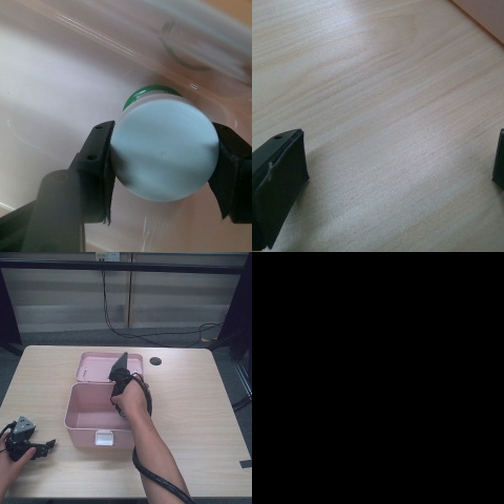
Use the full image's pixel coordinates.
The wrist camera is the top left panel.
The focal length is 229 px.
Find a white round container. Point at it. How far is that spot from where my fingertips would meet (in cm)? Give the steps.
Where the fingertips would meet: pixel (157, 139), depth: about 11.2 cm
White round container: pixel (164, 173), depth: about 8.6 cm
Forward = object depth - fingertip depth = 8.6 - 11.2 = -2.6 cm
Right of the fingertips: about 0.1 cm
Down from the fingertips: about 1.1 cm
Distance = sqrt(forward^2 + right^2 + down^2) = sqrt((-2.6)^2 + 0.1^2 + 1.1^2) = 2.8 cm
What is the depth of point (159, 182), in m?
0.086
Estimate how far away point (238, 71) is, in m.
0.151
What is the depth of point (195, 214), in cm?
18.0
